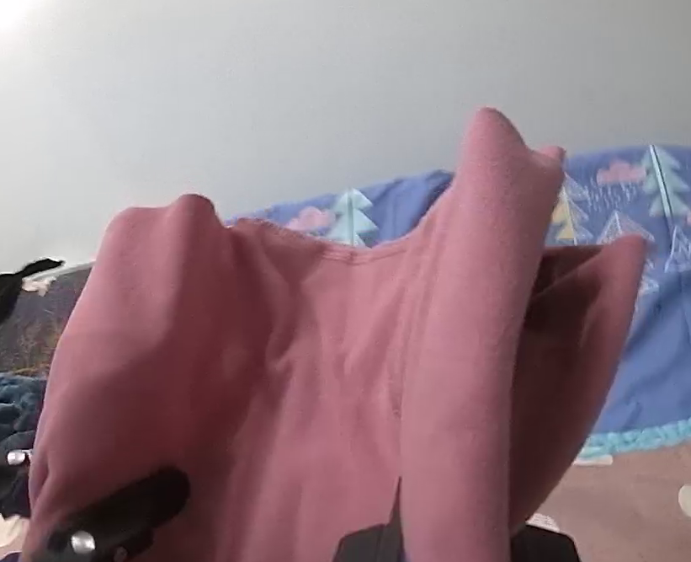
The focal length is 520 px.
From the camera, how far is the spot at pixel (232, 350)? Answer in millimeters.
About 177 millimeters
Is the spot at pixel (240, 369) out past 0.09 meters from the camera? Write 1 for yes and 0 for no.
1
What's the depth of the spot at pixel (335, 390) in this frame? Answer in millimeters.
About 161 millimeters
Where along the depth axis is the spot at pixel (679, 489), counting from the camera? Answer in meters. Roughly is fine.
About 0.43 meters
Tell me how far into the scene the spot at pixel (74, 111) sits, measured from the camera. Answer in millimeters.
About 1325 millimeters
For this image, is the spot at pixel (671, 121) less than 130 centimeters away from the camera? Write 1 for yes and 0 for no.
1
